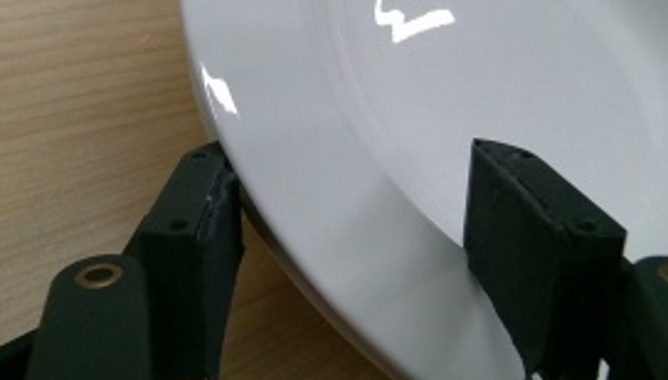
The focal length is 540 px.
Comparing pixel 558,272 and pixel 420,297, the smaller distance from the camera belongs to pixel 558,272.
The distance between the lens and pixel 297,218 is 90 mm.
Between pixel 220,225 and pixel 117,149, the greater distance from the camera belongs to pixel 117,149.
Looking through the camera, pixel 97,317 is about 59 mm away.
